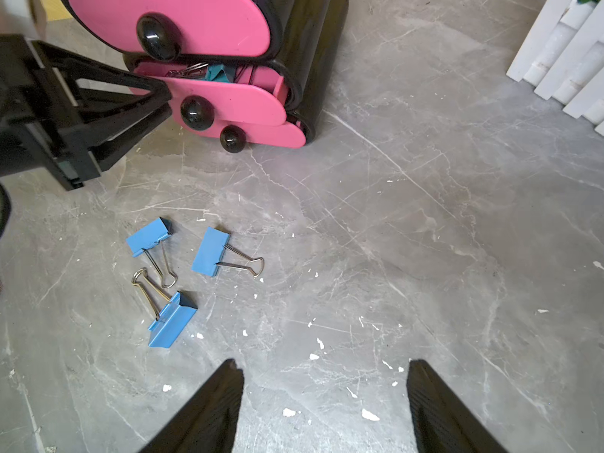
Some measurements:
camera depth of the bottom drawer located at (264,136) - 32cm
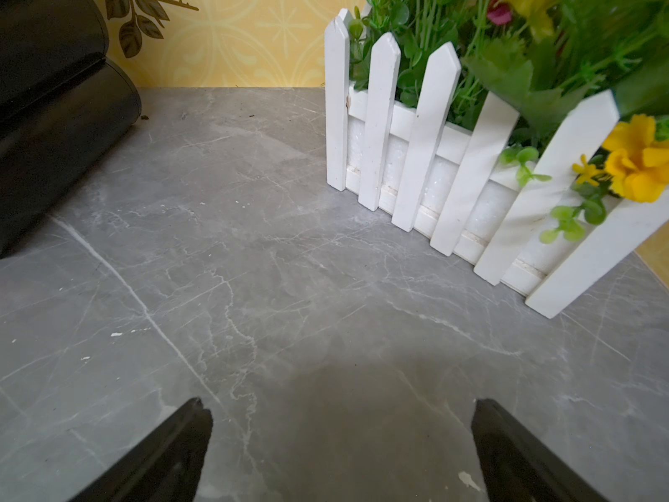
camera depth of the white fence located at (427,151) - 18cm
